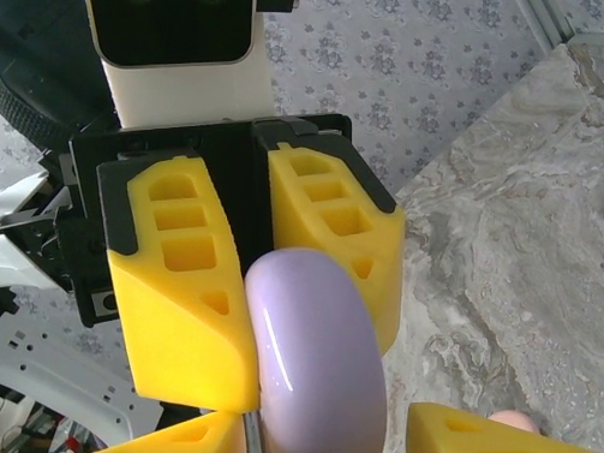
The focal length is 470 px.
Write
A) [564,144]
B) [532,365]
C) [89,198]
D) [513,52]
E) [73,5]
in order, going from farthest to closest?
[513,52]
[564,144]
[532,365]
[73,5]
[89,198]

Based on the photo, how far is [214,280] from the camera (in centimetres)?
9.1

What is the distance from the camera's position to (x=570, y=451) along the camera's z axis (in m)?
0.066

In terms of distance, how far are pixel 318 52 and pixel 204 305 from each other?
69.0 centimetres

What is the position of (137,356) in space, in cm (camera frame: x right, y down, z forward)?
(-3.4, 2.7, 9.7)

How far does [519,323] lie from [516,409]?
0.088m

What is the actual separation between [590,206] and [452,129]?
0.360 metres

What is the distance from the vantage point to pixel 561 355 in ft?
1.289

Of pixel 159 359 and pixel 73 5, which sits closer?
pixel 159 359

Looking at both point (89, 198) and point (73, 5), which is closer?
point (89, 198)

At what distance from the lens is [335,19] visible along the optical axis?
2.307ft

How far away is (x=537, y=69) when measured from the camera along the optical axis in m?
0.716

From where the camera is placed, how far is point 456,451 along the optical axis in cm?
6.8

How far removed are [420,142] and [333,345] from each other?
2.535 feet

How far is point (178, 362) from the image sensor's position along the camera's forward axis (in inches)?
3.53

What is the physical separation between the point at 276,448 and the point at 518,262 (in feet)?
1.577

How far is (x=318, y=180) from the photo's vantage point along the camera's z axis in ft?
0.397

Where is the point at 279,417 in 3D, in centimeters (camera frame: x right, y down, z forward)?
(-0.4, 3.1, 7.4)

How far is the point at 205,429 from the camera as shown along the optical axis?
8.0cm

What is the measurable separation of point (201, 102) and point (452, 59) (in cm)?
70.8

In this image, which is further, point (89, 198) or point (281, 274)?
point (89, 198)

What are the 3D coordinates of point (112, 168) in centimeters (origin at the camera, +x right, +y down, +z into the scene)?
(-4.7, -1.4, 11.8)

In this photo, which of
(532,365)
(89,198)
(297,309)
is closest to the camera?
(297,309)
